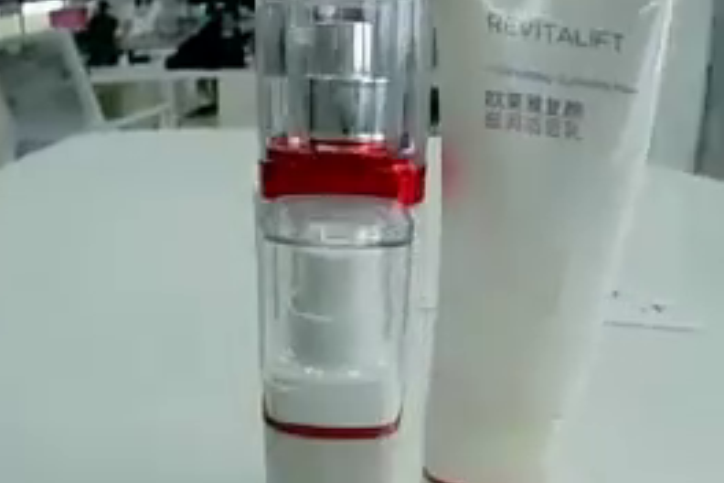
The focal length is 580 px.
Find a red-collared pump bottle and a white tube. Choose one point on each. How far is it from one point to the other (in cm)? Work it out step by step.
Red-collared pump bottle: pixel (338, 45), depth ≈ 11.5 cm
White tube: pixel (552, 17), depth ≈ 10.0 cm
Difference in the image plane ≈ 4.4 cm
Depth difference = 11.5 - 10.0 = 1.5 cm
Straight-line distance = sqrt(difference in the image plane^2 + depth difference^2) = sqrt(4.4^2 + 1.5^2) = 4.6 cm
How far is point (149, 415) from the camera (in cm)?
24.9
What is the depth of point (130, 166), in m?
0.679
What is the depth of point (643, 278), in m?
0.385
